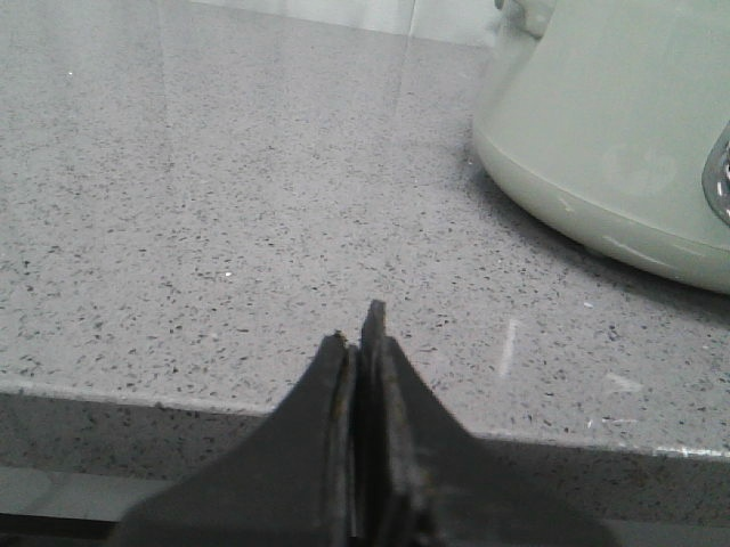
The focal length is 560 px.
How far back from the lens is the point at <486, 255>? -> 10.9 in
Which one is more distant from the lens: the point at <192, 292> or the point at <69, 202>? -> the point at <69, 202>
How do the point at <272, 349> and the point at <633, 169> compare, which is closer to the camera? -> the point at <272, 349>
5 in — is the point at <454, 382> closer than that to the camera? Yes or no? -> no
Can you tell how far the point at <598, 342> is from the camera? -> 9.0 in
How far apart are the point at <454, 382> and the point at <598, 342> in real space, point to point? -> 2.8 in
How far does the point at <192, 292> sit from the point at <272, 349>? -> 1.8 in
